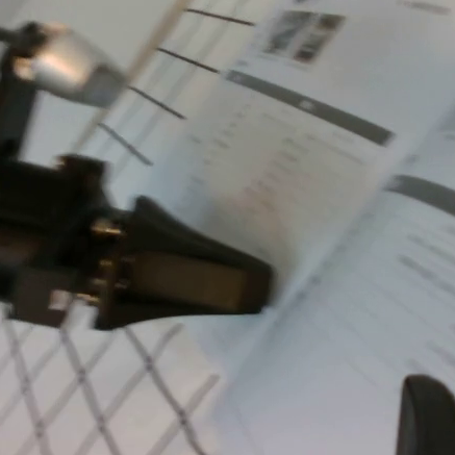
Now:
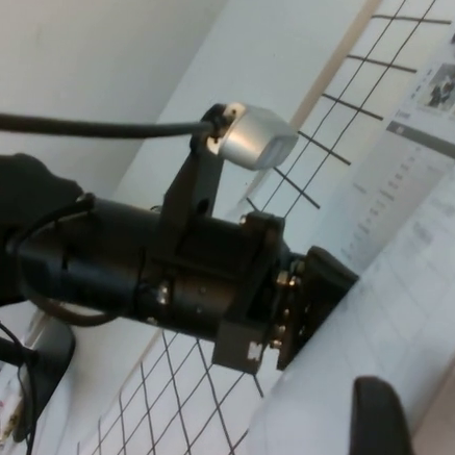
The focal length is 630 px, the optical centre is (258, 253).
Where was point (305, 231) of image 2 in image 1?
[135, 188]
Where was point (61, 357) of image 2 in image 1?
out of view
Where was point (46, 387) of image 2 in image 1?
out of view
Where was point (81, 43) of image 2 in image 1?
out of view
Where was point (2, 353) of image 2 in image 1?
out of view
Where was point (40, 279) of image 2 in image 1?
moved
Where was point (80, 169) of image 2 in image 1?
out of view
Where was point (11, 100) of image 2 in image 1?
out of view
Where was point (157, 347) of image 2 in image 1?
out of view
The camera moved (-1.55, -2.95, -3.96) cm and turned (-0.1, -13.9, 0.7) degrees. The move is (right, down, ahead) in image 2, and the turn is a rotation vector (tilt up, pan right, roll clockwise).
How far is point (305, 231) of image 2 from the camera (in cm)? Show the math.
Same point in image 1: (135, 188)
Lens distortion: small
With the camera's turn undone = (135, 188) rotated by (0.1, 13.9, -0.7) degrees = (289, 189)
Parallax in y = 189 - 231 = -42 px
Pixels from centre = 189 - 253 = -64 px
Depth = (focal length · move down - pixels from centre · move ahead) / parallax = (630 · (-2.95) - (-64) · (-3.96)) / (-42) = (-1858.5 - 253.44) / (-42) = -2111.94 / (-42) = 50.3 cm
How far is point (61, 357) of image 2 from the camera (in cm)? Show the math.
Same point in image 1: out of view, so can't triangulate
Estimated depth ≈ 89.4 cm
